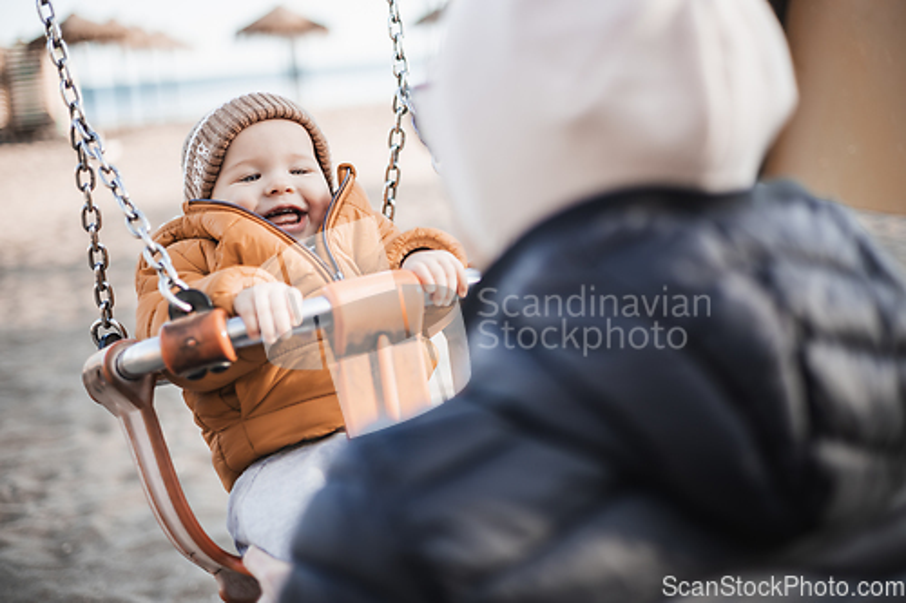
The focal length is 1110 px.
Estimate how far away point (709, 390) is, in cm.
69.1
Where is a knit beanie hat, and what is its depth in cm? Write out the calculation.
Position in the image: (231, 127)
Endpoints: (183, 158), (308, 114)
Size in the image = sqrt((308 - 183)^2 + (158 - 114)^2) = 133 px
True size ≈ 16.7 cm
Distance = focal length * true size / size in the image = 1110 * 16.7 / 133 = 139.4 cm
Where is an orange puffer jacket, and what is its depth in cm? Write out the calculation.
Position in the image: (267, 256)
Endpoints: (212, 459), (343, 165)
Size in the image = sqrt((343 - 212)^2 + (459 - 165)^2) = 322 px
True size ≈ 34.4 cm
Distance = focal length * true size / size in the image = 1110 * 34.4 / 322 = 118.6 cm
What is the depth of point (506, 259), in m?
0.729
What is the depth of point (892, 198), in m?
2.044
